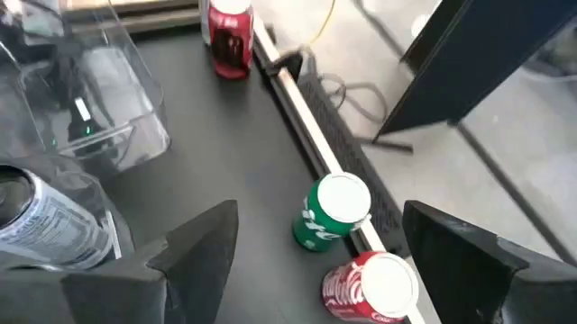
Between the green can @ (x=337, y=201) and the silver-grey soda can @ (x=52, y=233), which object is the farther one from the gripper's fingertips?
silver-grey soda can
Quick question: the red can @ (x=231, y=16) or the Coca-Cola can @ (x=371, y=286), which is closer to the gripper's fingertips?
Coca-Cola can
